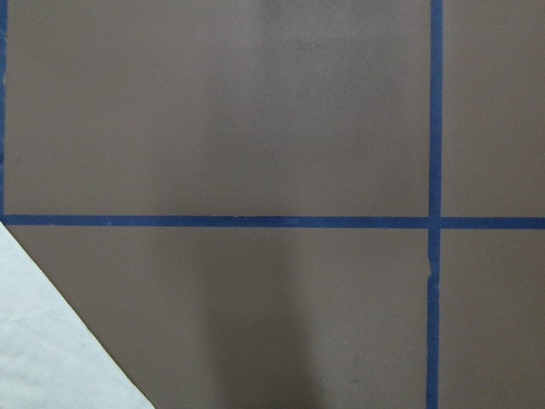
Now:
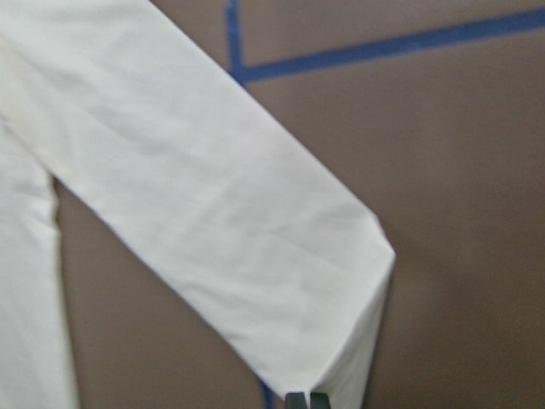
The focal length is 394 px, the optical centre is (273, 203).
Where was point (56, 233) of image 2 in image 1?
out of view
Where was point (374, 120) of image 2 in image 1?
[79, 269]
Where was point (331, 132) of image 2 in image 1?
[54, 273]
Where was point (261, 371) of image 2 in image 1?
out of view
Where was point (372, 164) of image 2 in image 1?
[77, 295]
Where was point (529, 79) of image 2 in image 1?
[160, 258]
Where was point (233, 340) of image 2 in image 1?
out of view
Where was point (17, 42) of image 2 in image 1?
out of view
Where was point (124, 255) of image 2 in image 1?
out of view
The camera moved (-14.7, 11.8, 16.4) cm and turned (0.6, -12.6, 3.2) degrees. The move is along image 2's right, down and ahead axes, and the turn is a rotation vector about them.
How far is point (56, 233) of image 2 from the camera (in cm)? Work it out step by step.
Same point in image 1: out of view, so can't triangulate
Estimated depth ≈ 29.6 cm
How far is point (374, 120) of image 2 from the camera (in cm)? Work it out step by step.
Same point in image 1: (79, 269)
Lens distortion: small
Corrected for the turn = (79, 269) rotated by (-0.6, 12.6, -3.2) degrees = (181, 276)
Shift in x = 181 - 374 = -193 px
Pixels from centre = 181 - 273 = -92 px
Depth = (focal length · move right - pixels from centre · move ahead) / shift = (394 · (-14.7) - (-92) · 16.4) / (-193) = (-5791.8 - (-1508.8)) / (-193) = -4283 / (-193) = 22.2 cm
